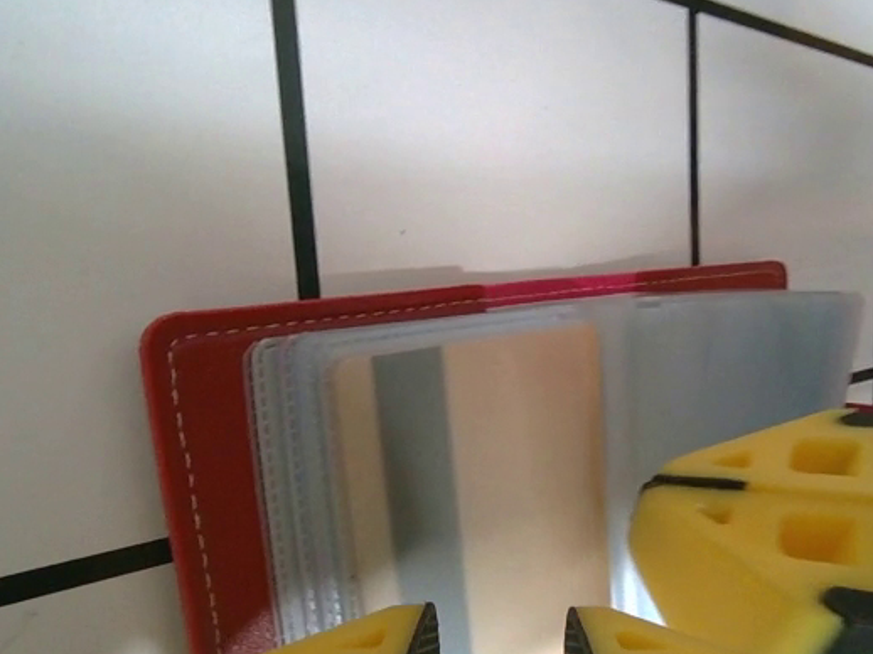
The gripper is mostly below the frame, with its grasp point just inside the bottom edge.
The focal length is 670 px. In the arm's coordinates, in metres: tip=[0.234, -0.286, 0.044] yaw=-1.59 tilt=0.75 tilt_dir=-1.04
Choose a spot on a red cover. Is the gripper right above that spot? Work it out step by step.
Red cover: at (194, 351)
Going straight down, the gripper lands at: (383, 568)
Error right in the image ≈ -0.032 m
Error up in the image ≈ 0.039 m
Image right, in the arm's axes = (cos(yaw), sin(yaw)) = (cos(-1.59), sin(-1.59)) = (-0.019, -1.000)
Image up, in the arm's axes = (-sin(yaw), cos(yaw)) = (1.000, -0.019)
Move = error right × image right + error up × image up = -0.032 × (-0.019, -1.000) + 0.039 × (1.000, -0.019) = (0.040, 0.031) m
New position = tip + move = (0.234, -0.286) + (0.040, 0.031) = (0.274, -0.255) m
Distance to move = √(0.040² + 0.031²) = 0.051 m
Lined up (within 0.02 m)? 0.051 ≥ 0.02, so no
